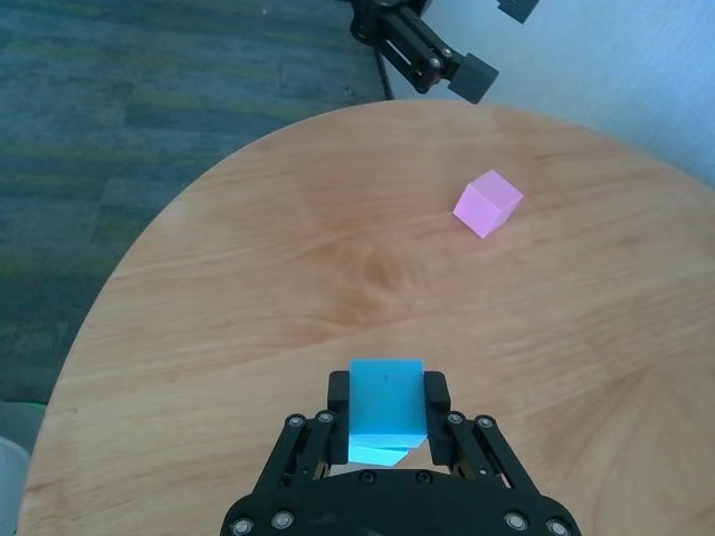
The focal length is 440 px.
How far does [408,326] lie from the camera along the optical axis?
0.267 metres

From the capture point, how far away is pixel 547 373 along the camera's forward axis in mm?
266

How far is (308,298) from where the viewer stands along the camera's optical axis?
0.265m

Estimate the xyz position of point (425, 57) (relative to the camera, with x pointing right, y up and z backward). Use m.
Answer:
(0.031, 0.099, -0.204)

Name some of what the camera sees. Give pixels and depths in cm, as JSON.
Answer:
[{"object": "block", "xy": [388, 408], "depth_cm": 15.8}]

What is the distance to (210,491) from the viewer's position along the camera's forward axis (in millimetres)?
197

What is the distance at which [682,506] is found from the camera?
9.22 inches

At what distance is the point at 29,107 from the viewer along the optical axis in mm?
1315

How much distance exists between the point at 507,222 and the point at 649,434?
16.5 cm

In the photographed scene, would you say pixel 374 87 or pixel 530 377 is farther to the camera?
pixel 374 87

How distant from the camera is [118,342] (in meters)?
0.228

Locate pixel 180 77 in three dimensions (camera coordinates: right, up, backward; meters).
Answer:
(-0.618, 0.674, -1.528)

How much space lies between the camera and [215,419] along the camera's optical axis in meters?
0.215

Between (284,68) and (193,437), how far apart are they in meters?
1.714

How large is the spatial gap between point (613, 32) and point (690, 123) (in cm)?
19.7

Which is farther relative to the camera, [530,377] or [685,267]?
[685,267]

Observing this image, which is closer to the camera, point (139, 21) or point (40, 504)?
point (40, 504)

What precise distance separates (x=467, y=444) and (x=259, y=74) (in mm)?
1740
